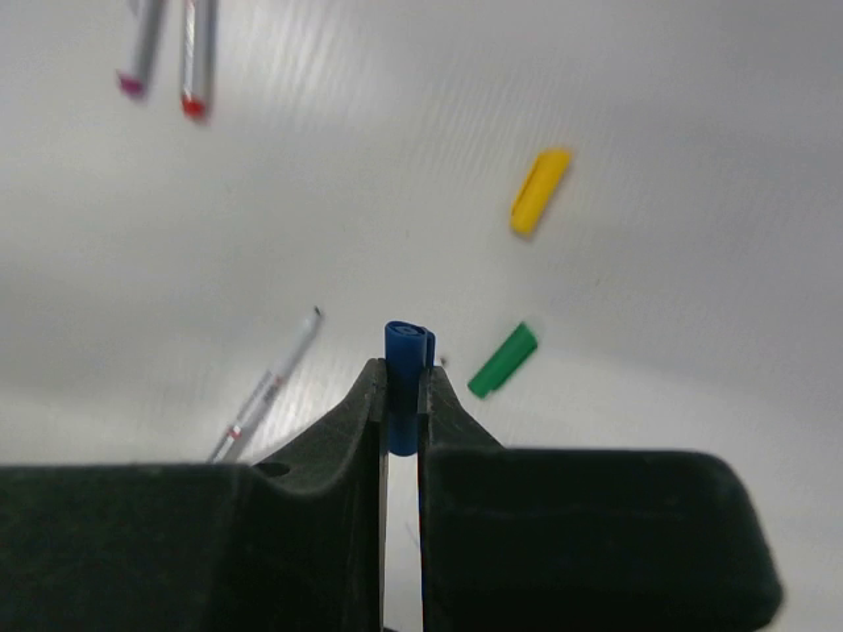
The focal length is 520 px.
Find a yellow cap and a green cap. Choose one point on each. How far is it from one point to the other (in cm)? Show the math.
Yellow cap: at (551, 163), depth ≈ 23.5 cm
Green cap: at (522, 342), depth ≈ 24.4 cm
Difference in the image plane ≈ 8.3 cm
Depth difference = 24.4 - 23.5 = 0.9 cm
Straight-line distance = √(difference in the image plane² + depth difference²) = √(8.3² + 0.9²) = 8.3 cm
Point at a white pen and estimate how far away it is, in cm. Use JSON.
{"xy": [256, 408], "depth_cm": 26.0}
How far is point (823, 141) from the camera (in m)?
0.23
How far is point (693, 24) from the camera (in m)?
0.23
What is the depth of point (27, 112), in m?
0.26
